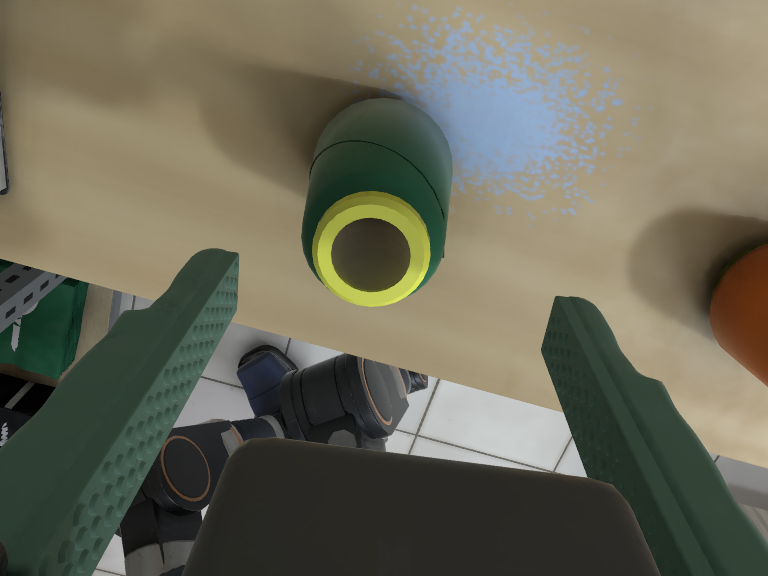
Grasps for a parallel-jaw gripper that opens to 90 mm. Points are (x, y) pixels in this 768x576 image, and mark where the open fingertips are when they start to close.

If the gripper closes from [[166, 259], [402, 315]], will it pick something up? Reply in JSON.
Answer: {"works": false, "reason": "slips"}

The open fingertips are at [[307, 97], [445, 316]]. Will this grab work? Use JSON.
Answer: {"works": true}

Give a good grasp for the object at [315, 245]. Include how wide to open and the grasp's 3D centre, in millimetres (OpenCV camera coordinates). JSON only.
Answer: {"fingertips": [[279, 187], [478, 225]], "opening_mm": 68, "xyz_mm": [-1, -28, 218]}

